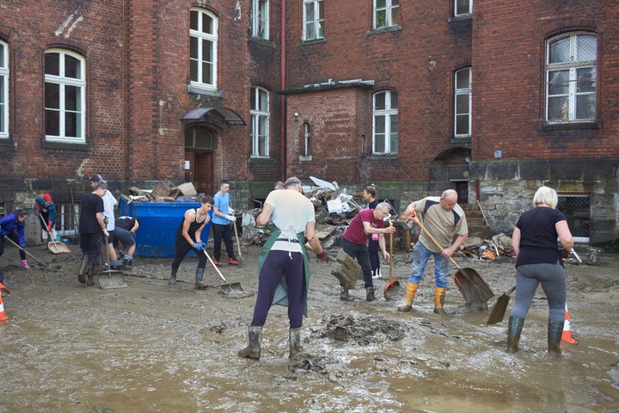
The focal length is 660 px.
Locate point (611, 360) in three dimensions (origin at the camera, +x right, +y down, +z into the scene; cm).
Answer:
(305, 155, 665)

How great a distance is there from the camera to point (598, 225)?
1525cm

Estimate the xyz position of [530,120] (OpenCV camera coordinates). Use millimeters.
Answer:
(5423, -2095, 16109)

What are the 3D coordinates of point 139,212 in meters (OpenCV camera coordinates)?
(-3.62, 0.14, 14.01)

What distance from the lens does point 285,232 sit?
651 centimetres

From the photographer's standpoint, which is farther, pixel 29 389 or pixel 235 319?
pixel 235 319

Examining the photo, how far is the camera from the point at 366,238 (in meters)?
10.1

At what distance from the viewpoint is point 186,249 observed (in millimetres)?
10617

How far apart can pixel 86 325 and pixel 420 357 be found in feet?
13.0

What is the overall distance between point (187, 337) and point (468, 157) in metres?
13.6

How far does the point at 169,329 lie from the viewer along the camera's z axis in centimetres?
765

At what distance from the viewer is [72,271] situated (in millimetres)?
12320

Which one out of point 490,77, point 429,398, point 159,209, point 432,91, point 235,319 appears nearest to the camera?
point 429,398

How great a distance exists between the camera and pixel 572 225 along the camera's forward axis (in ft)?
51.9

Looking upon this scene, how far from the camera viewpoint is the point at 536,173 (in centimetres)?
1597

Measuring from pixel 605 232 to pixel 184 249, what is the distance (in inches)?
392

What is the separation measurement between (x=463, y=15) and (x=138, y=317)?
14456 mm

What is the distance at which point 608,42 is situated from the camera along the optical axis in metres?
15.1

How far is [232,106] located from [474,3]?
7.81 meters

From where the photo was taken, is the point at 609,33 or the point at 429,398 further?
the point at 609,33

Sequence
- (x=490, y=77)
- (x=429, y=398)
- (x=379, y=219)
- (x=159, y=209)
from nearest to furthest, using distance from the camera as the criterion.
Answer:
1. (x=429, y=398)
2. (x=379, y=219)
3. (x=159, y=209)
4. (x=490, y=77)

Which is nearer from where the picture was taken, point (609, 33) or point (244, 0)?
point (609, 33)

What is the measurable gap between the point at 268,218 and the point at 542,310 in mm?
4760
